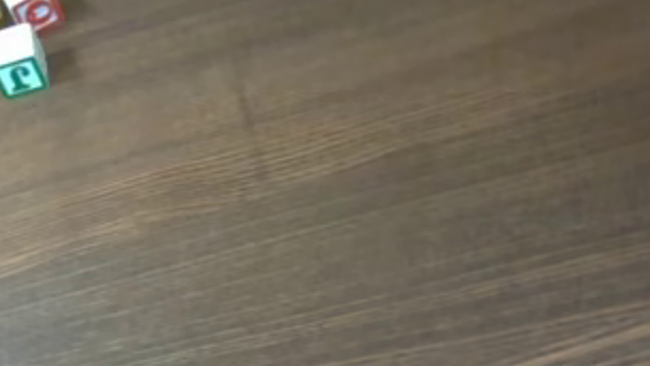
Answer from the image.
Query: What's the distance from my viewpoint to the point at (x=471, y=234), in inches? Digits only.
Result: 13.9
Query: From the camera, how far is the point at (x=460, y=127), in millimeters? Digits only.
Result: 388
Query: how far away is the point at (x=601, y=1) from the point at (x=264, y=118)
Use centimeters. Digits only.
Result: 20.3
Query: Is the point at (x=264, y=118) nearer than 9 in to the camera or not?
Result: no
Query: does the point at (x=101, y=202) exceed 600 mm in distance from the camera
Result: no
